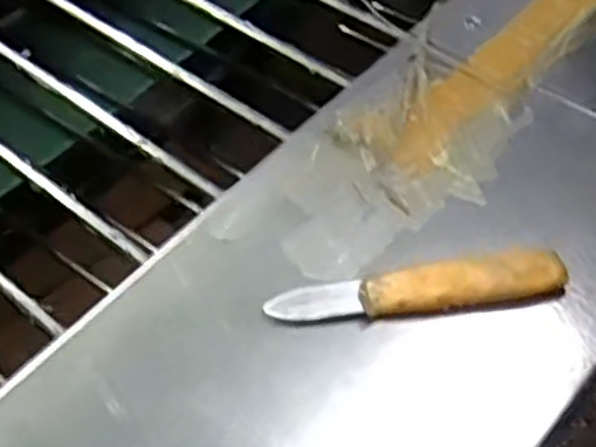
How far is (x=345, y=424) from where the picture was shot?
1.433 feet

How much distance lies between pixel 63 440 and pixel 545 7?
1.451 feet

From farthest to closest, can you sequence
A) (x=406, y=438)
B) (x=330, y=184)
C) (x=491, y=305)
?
(x=330, y=184) > (x=491, y=305) > (x=406, y=438)

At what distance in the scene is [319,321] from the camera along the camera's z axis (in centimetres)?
47.2

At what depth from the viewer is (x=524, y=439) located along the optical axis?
42.0 centimetres

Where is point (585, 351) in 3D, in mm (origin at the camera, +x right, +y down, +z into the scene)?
(147, 66, 444)

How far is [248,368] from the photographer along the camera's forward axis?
457 millimetres

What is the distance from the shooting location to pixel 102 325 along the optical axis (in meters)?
0.472

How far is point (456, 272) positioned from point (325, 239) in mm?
83

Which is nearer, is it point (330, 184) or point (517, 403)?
point (517, 403)

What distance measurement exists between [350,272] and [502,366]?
10.1cm

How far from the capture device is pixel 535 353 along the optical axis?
0.451 metres

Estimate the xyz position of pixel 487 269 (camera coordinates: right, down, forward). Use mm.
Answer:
(102, 25, 470)

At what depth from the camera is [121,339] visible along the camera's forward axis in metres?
0.465

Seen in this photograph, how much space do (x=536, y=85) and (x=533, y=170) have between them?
0.261ft

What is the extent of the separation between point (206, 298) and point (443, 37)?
26.7 centimetres

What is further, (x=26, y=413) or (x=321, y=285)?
(x=321, y=285)

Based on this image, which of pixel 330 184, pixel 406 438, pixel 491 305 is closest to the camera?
pixel 406 438

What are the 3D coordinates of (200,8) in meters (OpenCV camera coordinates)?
(-0.079, -0.174, 0.712)

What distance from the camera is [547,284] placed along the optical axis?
470 millimetres

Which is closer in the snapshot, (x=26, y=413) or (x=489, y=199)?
(x=26, y=413)

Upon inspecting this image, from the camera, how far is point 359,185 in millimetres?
533

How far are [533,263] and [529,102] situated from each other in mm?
144
